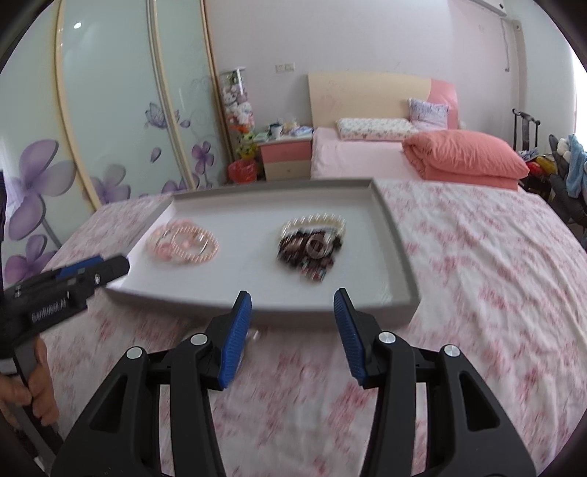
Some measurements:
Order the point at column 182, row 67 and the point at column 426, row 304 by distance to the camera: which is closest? The point at column 426, row 304.
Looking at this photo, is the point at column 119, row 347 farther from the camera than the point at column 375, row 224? No.
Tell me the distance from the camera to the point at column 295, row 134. 6.0 feet.
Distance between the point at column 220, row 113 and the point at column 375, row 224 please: 7.2 feet.
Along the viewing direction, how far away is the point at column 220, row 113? 6.3 feet.
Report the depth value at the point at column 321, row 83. 5.5 feet.
